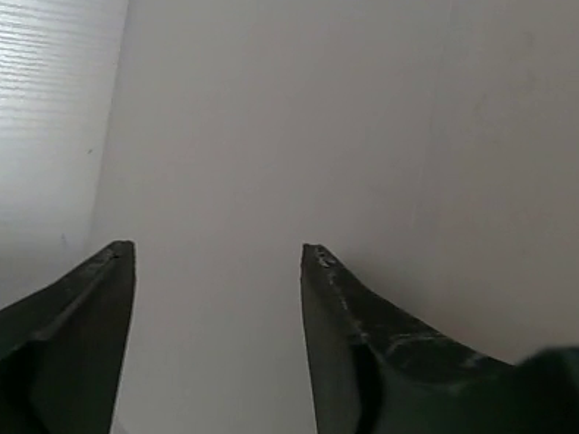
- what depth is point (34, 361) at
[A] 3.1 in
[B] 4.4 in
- [A]
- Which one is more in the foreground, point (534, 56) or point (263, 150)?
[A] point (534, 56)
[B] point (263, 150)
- [A]
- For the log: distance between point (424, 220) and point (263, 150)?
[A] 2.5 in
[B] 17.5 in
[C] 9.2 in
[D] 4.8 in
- [A]
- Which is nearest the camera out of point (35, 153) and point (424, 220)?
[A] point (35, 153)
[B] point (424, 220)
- [B]
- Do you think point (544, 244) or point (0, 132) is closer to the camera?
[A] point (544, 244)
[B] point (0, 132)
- [A]
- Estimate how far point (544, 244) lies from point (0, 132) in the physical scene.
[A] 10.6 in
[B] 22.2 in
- [A]
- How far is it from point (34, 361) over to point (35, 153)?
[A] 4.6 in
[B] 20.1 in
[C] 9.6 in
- [C]
